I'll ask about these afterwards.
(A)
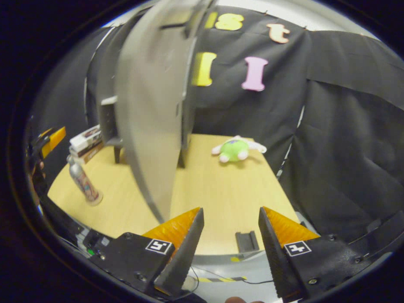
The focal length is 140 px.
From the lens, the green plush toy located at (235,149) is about 519 mm away.
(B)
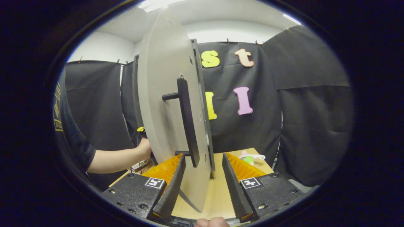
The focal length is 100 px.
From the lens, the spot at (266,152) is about 889 mm away.
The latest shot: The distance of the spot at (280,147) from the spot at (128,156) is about 1288 mm.
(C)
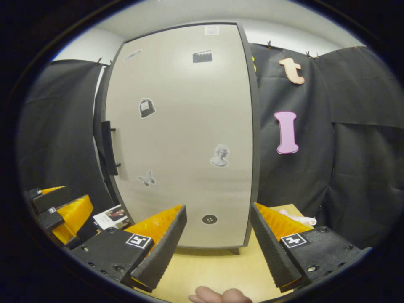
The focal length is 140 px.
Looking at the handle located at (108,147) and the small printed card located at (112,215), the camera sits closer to the handle.
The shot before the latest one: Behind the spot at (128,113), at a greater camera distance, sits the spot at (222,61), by 149 mm.
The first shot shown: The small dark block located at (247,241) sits 253 mm from the camera.
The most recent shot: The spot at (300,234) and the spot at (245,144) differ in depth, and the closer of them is the spot at (300,234).
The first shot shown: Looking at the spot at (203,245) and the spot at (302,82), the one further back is the spot at (302,82).
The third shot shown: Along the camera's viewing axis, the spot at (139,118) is 275 mm out.
